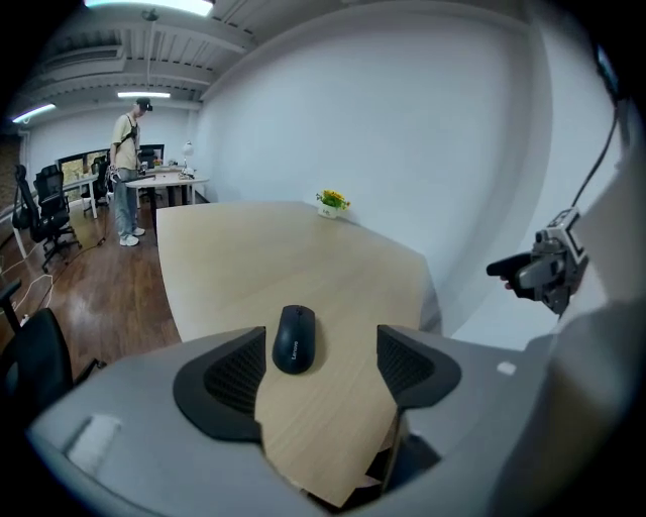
1. From where this photo was taken, how far away is the mouse @ (294,338)? I need it in mm. A rough figure will do.
Approx. 199 mm.
2. Need depth of the spot at (200,303) from the camera. I need it in mm. A rough figure will do.
Approx. 223 mm.
3. Taking 100 mm as the threshold, is the spot at (368,329) beyond it from the camera?
Yes.
4. Which object lies further away from the lens, the spot at (260,262) or the spot at (416,218)?
The spot at (416,218).
5. Please report the distance between the lens and the spot at (250,175). I need it in mm. A rough figure will do.
Approx. 1567 mm.
6. Looking at this photo, what's the depth of the spot at (408,319)? I need it in mm. A rough figure will do.
Approx. 335 mm.
7. Please report the distance between the lens and the spot at (396,264). I need it in mm. A rough figure will do.
Approx. 606 mm.
8. How far are the mouse @ (294,338) and the spot at (396,264) from each other? I need it in mm. A rough figure will do.
Approx. 541 mm.
